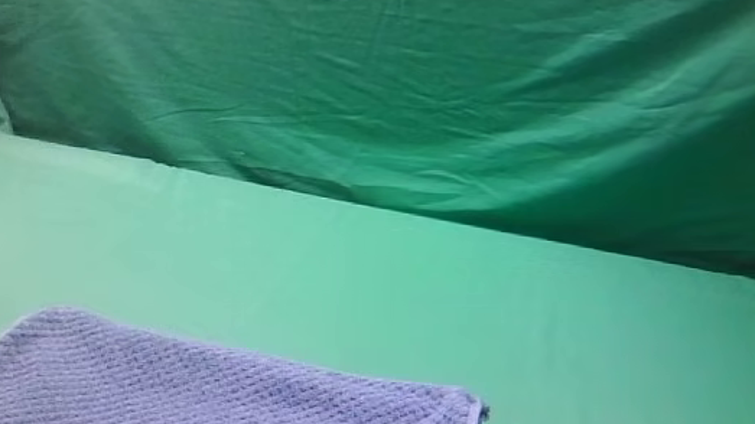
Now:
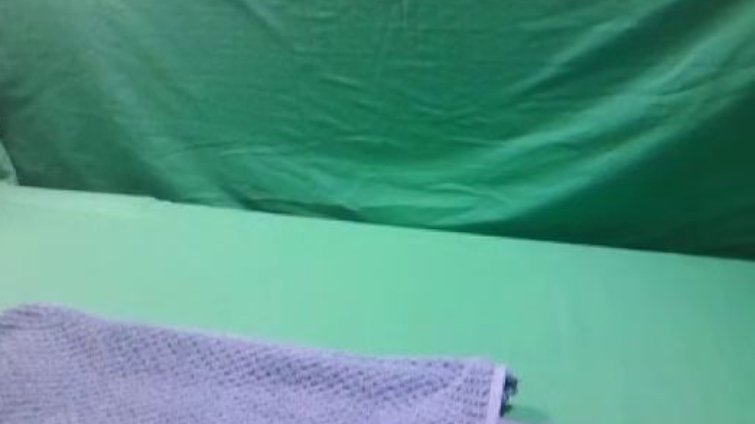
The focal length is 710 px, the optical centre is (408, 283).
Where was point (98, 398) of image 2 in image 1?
[121, 413]
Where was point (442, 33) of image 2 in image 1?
[438, 26]
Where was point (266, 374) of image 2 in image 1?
[269, 394]
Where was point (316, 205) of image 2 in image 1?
[310, 175]
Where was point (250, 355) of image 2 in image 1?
[254, 374]
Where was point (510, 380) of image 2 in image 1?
[483, 409]
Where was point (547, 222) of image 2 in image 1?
[528, 216]
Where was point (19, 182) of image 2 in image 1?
[13, 129]
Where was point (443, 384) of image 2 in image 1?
[425, 413]
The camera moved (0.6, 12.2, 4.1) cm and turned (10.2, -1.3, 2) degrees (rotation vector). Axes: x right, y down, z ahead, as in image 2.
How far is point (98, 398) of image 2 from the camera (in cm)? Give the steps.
Match in image 1: (121, 413)
Lens distortion: small
Without the rotation = (121, 413) rotated by (-10.2, 1.3, -2) degrees = (133, 558)
Disparity in y = 558 - 398 = 160 px
Pixels from centre = 558 - 283 = 275 px
Depth = (focal length * move down - pixels from centre * move ahead) / disparity = (710 * 12.2 - 275 * 4.1) / 160 = (8662 - 1127.5) / 160 = 7534.5 / 160 = 47.1 cm
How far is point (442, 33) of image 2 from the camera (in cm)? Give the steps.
Match in image 1: (438, 26)
Lens distortion: small
Without the rotation = (438, 26) rotated by (-10.2, 1.3, -2) degrees = (446, 160)
Disparity in y = 160 - 33 = 127 px
Pixels from centre = 160 - 283 = -123 px
Depth = (focal length * move down - pixels from centre * move ahead) / disparity = (710 * 12.2 - (-123) * 4.1) / 127 = (8662 - (-504.3)) / 127 = 9166.3 / 127 = 72.2 cm
